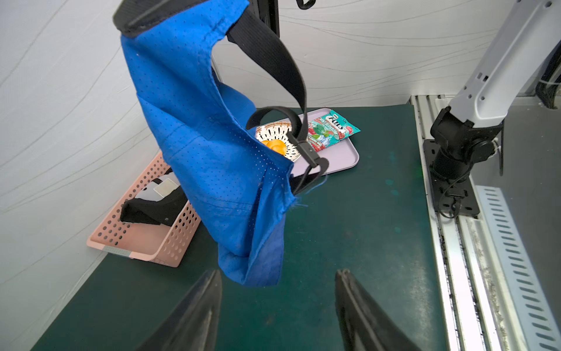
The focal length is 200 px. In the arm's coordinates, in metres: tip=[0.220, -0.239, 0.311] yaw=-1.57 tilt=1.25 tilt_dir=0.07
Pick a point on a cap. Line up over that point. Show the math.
Cap: at (206, 152)
Going straight down, the gripper lands at: (319, 344)
Error right in the picture: about -0.050 m
Error up in the picture: about 0.082 m
Picture right, in the arm's axes = (cos(yaw), sin(yaw)) = (cos(-1.57), sin(-1.57)) = (0.001, -1.000)
Picture up, in the arm's axes = (-sin(yaw), cos(yaw)) = (1.000, 0.001)
Move = error right * picture right + error up * picture up = -0.050 * (0.001, -1.000) + 0.082 * (1.000, 0.001) = (0.082, 0.050) m
Target = tip + move = (0.220, -0.239) + (0.082, 0.050) = (0.302, -0.189) m
Distance to move = sqrt(0.082^2 + 0.050^2) = 0.096 m
Lined up to begin with (within 0.02 m)? 0.096 >= 0.02, so no
